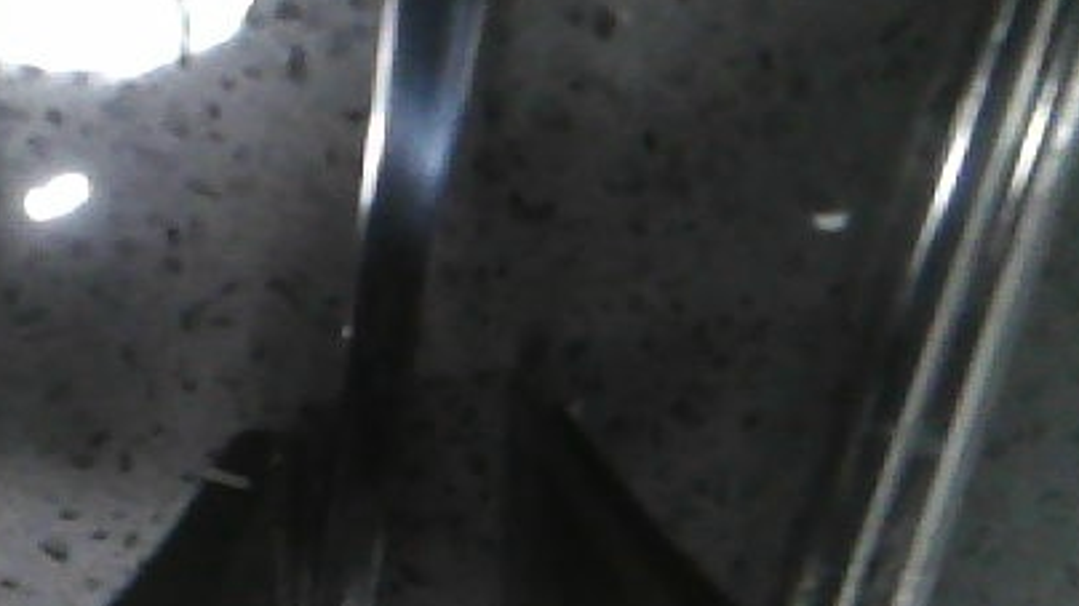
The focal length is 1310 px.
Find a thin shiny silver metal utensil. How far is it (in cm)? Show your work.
Location: (877, 532)
Edges: (954, 100), (1078, 142)
Span in the image = sqrt((1078 - 954)**2 + (142 - 100)**2) = 131 px
True span ~ 1.2 cm
Depth = focal length * true span / span in the image = 1310 * 1.2 / 131 = 12.0 cm
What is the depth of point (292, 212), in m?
0.12
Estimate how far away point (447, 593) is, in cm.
13.1
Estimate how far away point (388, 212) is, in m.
0.12
